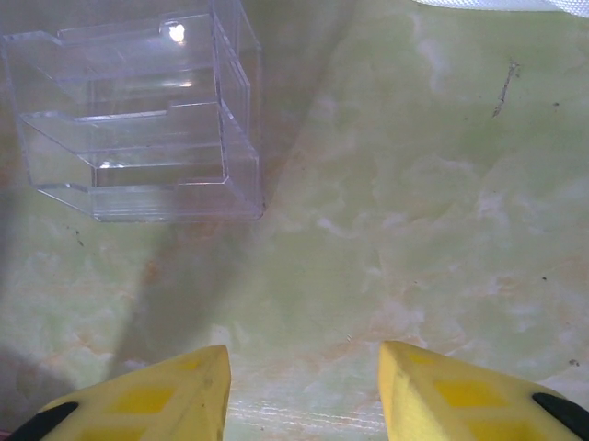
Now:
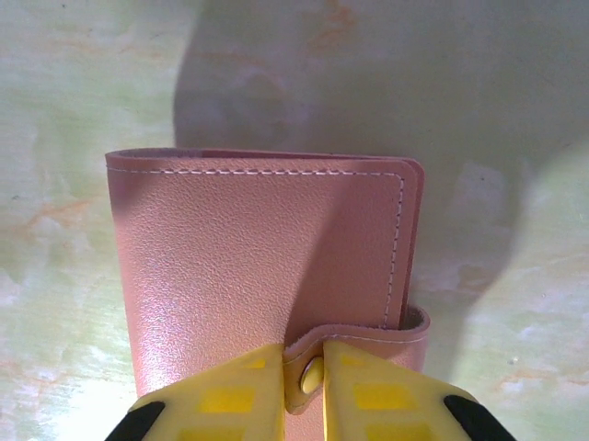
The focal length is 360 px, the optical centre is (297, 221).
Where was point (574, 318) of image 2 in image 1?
[284, 400]
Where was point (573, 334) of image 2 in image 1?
[287, 410]
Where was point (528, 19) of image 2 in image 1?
[219, 265]
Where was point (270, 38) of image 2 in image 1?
[126, 280]
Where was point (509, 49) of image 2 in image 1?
[215, 276]
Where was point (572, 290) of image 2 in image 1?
[278, 384]
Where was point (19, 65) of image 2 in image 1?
[36, 298]
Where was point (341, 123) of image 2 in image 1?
[158, 311]
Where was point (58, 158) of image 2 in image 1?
[49, 335]
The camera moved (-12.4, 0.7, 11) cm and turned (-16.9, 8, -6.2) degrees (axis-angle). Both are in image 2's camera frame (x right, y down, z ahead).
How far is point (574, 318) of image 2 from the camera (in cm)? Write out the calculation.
Same point in image 1: (284, 400)
Lens distortion: small
Corrected for the turn = (284, 400) rotated by (16.9, -8, 6.2) degrees = (224, 279)
Shift in x = 224 − 574 = -350 px
Pixels from centre = 224 − 297 = -73 px
Depth = (focal length × move right − pixels from centre × move ahead) / shift = (360 × (-12.4) − (-73) × 11) / (-350) = (-4464 − (-803)) / (-350) = -3661 / (-350) = 10.5 cm
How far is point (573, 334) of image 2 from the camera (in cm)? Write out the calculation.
Same point in image 1: (287, 410)
Lens distortion: small
Corrected for the turn = (287, 410) rotated by (16.9, -8, 6.2) degrees = (226, 287)
Shift in x = 226 − 573 = -347 px
Pixels from centre = 226 − 297 = -71 px
Depth = (focal length × move right − pixels from centre × move ahead) / shift = (360 × (-12.4) − (-71) × 11) / (-347) = (-4464 − (-781)) / (-347) = -3683 / (-347) = 10.6 cm
